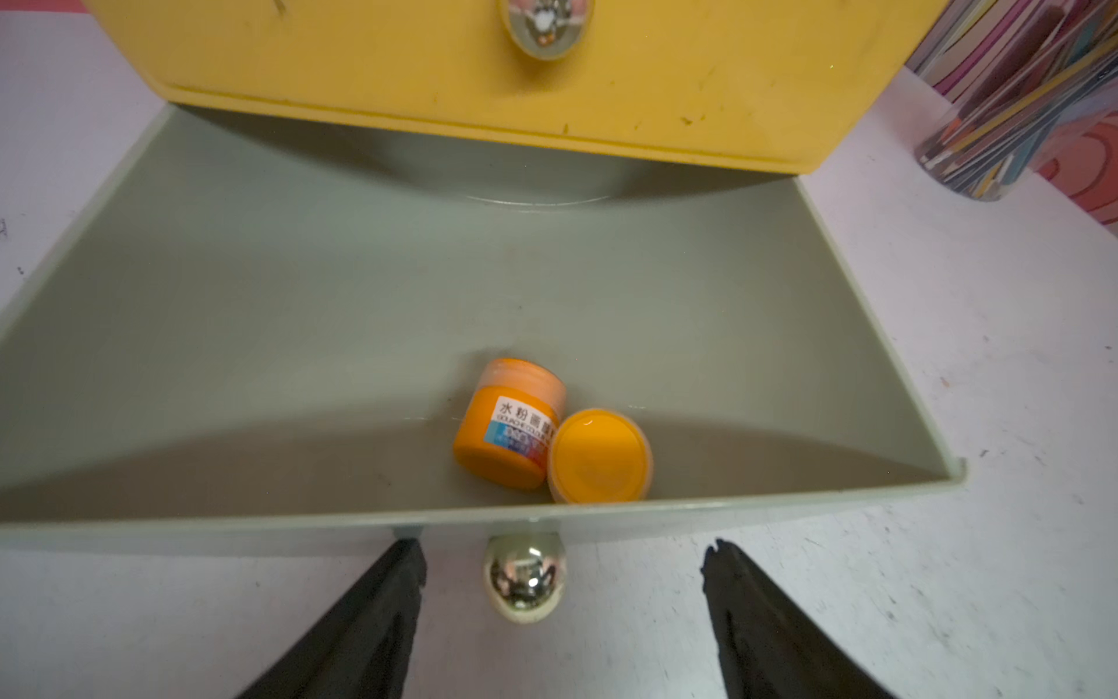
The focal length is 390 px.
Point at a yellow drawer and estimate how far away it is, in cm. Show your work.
Location: (728, 83)
Edges: (151, 86), (884, 86)
Size in pixels = 884 - 151 = 733 px
Actual size ≈ 21.1 cm
Depth = focal length × actual size / size in pixels = 390 × 21.1 / 733 = 11.2 cm
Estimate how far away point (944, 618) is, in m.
0.169
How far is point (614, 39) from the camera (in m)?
0.102
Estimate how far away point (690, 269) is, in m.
0.170
